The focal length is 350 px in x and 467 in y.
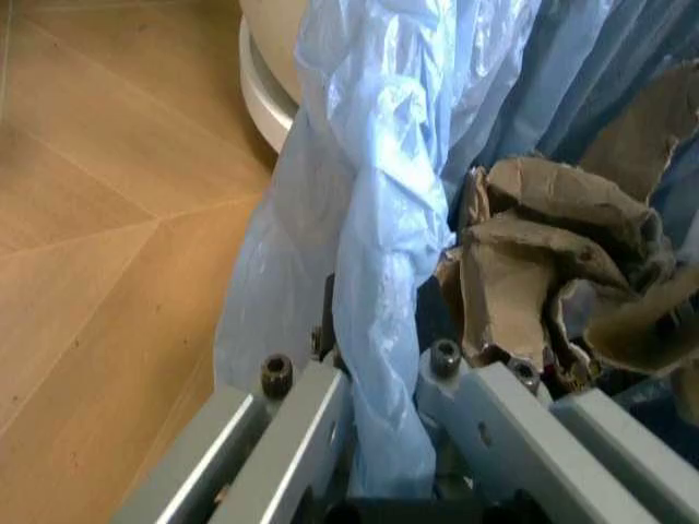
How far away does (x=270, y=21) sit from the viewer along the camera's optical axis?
0.390 metres

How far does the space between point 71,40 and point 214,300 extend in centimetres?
46.6

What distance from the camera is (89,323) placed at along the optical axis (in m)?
0.429

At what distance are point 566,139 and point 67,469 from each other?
1.647ft

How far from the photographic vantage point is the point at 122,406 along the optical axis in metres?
0.400

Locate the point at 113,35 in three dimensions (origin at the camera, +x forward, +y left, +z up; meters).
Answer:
(0.629, 0.419, 0.307)

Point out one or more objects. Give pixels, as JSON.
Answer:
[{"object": "bunched blue bag", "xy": [377, 229]}]

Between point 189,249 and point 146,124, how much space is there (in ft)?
0.643

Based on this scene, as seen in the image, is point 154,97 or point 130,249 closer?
point 130,249

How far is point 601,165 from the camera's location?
0.655 ft

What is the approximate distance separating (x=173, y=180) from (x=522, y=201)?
49.5cm

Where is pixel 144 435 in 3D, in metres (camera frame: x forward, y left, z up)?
(0.392, 0.225, -0.143)

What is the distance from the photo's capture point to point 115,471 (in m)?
0.374

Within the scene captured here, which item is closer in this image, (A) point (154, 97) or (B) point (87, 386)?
(B) point (87, 386)

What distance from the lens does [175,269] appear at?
47.6cm

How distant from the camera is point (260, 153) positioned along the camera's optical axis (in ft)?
1.896

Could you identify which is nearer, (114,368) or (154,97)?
(114,368)

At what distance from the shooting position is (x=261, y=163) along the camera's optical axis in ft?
1.872
